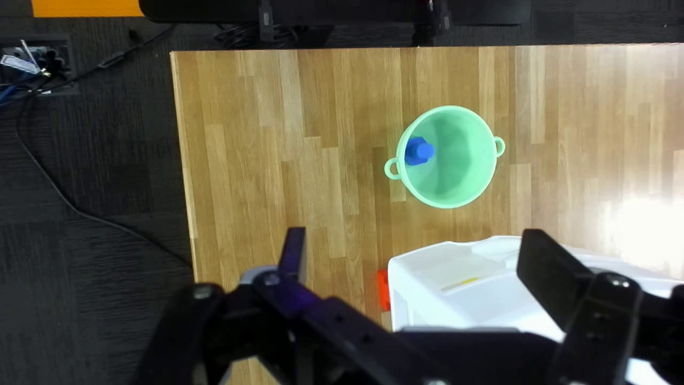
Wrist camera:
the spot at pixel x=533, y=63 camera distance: 66.5 cm.
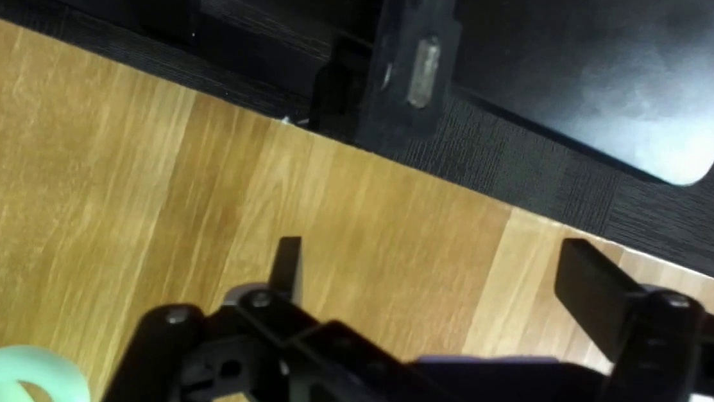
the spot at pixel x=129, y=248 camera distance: 16.5 cm.
